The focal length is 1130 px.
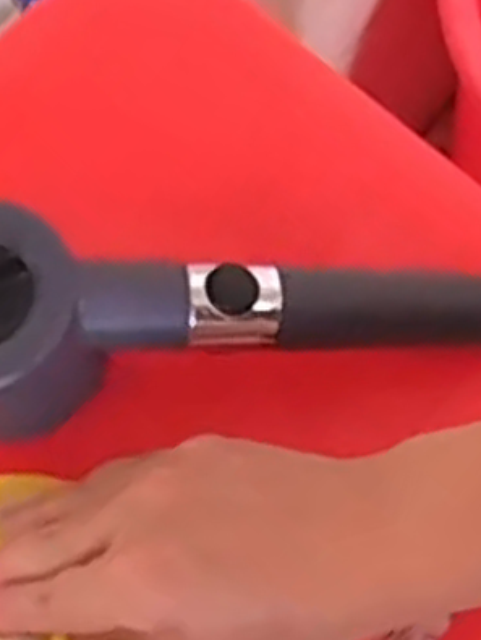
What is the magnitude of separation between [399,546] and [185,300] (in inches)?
4.85

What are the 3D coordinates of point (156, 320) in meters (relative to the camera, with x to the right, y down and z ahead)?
(-0.029, 0.001, 0.392)

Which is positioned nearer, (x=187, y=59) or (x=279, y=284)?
(x=279, y=284)

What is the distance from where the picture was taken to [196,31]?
486 mm

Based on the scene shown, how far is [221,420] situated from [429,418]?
0.083 m

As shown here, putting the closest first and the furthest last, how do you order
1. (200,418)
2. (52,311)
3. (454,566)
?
(454,566) → (52,311) → (200,418)

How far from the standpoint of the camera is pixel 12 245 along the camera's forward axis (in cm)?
39.3

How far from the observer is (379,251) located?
471 millimetres

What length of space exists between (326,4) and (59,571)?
483mm

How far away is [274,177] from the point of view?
1.569 feet

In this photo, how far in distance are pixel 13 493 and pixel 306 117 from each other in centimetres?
19.5

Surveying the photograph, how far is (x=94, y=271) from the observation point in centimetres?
39.2

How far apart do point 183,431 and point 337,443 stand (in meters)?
0.062

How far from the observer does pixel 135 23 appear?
486 mm

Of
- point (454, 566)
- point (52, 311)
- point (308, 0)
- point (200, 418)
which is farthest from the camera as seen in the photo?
point (308, 0)

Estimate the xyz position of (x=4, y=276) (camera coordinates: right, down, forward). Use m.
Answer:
(-0.079, -0.014, 0.387)

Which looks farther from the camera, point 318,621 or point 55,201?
point 55,201

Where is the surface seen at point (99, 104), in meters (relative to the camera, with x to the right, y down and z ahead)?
(-0.057, -0.086, 0.479)

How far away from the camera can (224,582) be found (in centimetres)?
32.3

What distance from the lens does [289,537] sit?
1.057ft

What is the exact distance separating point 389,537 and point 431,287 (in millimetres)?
126

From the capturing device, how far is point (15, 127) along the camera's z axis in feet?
1.566

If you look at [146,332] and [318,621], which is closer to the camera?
[318,621]
